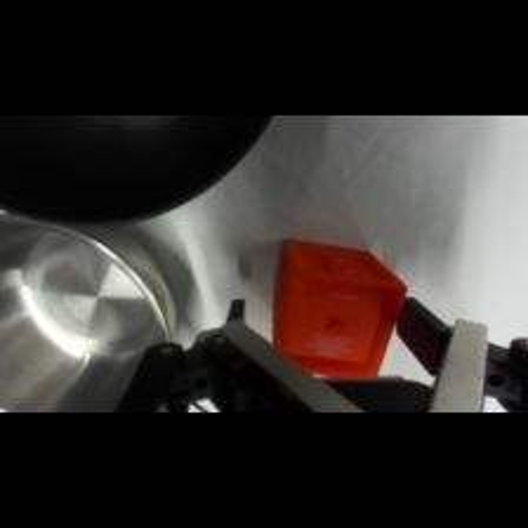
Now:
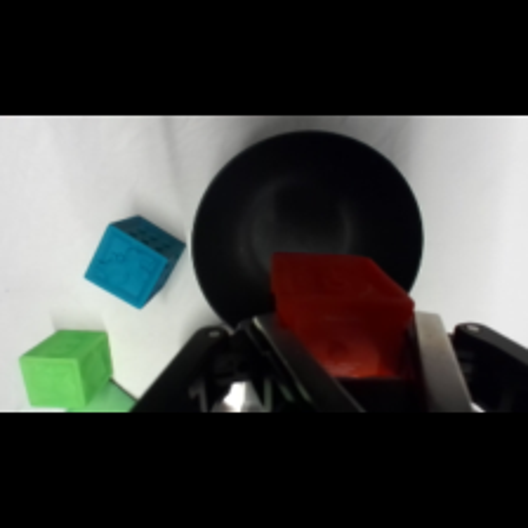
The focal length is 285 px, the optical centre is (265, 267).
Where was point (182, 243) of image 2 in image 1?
out of view
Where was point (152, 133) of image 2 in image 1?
out of view
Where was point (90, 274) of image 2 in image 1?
out of view
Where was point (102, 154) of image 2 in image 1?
out of view
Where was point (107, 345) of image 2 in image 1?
out of view
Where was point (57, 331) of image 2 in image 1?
out of view
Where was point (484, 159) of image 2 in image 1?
out of view
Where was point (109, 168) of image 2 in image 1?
out of view
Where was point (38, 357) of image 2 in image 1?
out of view
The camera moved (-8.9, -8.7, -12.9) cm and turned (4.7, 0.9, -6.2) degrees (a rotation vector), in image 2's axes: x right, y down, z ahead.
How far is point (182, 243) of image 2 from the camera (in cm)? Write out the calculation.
In image 1: out of view, so can't triangulate
Depth ≈ 28.1 cm
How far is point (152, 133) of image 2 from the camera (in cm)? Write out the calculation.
In image 1: out of view, so can't triangulate
Depth ≈ 25.9 cm
